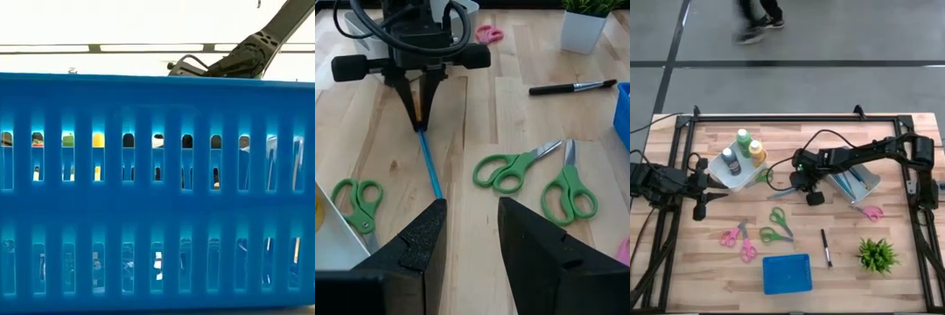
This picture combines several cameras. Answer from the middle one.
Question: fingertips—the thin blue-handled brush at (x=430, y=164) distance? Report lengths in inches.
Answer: Something like 9.2 in.

